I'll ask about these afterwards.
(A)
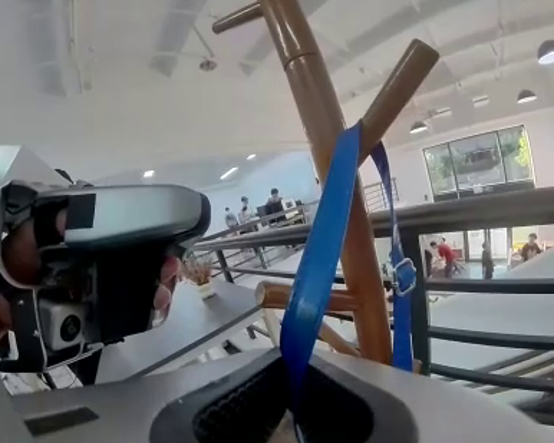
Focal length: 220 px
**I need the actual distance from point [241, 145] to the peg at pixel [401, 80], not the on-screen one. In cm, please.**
410.2 centimetres.

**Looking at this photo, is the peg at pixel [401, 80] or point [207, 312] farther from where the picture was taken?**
Point [207, 312].

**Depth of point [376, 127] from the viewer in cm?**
12.8 centimetres.

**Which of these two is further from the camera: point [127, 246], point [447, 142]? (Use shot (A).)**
Point [447, 142].

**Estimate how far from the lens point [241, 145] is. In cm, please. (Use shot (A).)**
392.5 centimetres.

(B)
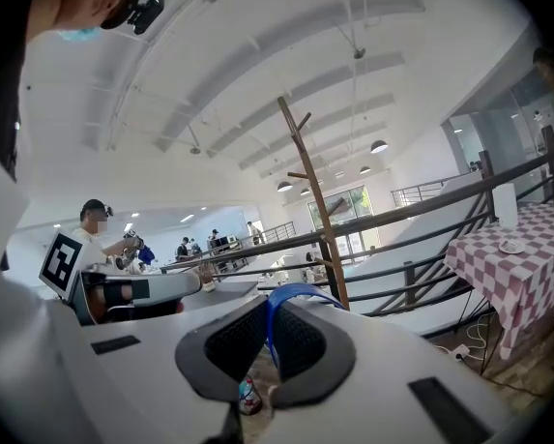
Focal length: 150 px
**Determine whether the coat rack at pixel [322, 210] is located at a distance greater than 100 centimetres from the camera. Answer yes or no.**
No.

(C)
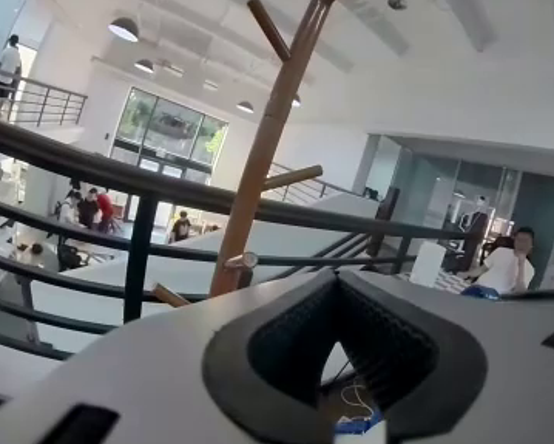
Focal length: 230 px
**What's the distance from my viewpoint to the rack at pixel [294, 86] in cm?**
26.5 centimetres.

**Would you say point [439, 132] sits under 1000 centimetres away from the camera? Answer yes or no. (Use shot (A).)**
Yes.

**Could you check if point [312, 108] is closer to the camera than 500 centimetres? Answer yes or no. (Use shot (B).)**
Yes.

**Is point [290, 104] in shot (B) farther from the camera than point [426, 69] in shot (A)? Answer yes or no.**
Yes.

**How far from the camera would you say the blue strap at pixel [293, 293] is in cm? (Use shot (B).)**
9.5 centimetres.

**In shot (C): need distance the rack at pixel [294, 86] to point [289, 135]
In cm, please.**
607.2 centimetres.

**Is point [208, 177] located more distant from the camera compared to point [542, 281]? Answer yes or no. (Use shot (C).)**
Yes.

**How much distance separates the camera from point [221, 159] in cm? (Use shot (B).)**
433.3 centimetres.

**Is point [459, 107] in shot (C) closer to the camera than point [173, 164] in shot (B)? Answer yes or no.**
Yes.

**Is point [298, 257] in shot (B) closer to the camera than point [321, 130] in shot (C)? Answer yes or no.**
No.

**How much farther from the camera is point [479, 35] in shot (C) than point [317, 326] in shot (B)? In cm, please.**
156.9 centimetres.

